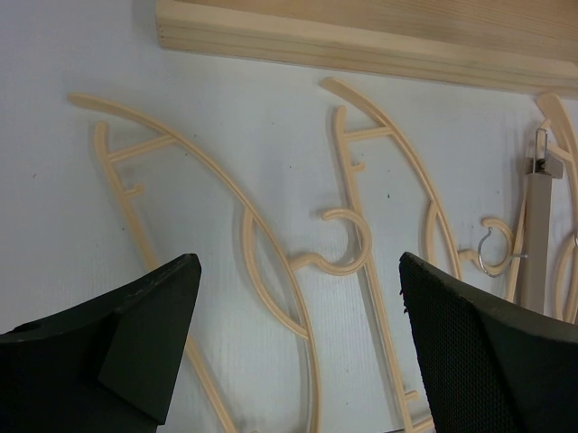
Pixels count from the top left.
The distance between the lens and the point at (64,353) is 6.6 centimetres.
The distance between the lens and the point at (222,262) is 32.7 centimetres.
The distance between the lens and the point at (358,229) is 36.3 centimetres.
The distance between the lens and the point at (460,65) is 36.7 centimetres.
The distance between the lens and the point at (298,138) is 35.5 centimetres.
The distance between the lens and the point at (32,184) is 29.2 centimetres.
The point at (257,70) lies at roughly 35.0 centimetres from the camera.
Taking depth into account, the point at (257,70) and the point at (64,353) are 33.2 centimetres apart.
